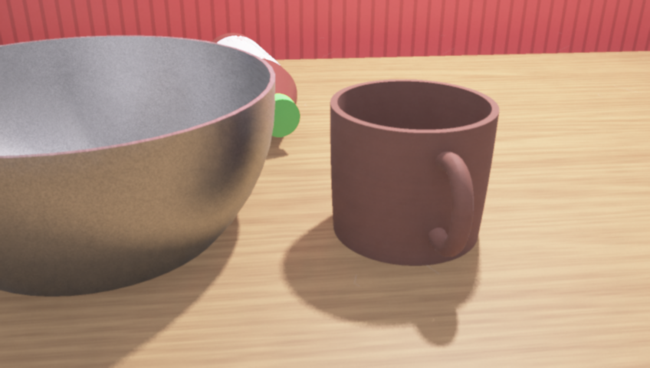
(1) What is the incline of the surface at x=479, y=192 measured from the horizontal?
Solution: 88°
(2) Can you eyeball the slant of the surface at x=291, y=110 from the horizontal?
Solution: 90°
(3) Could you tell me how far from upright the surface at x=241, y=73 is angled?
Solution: 4°
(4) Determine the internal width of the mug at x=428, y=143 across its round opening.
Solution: 85mm
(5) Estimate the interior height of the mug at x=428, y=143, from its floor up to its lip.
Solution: 72mm
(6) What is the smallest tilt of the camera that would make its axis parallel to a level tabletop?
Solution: 26°
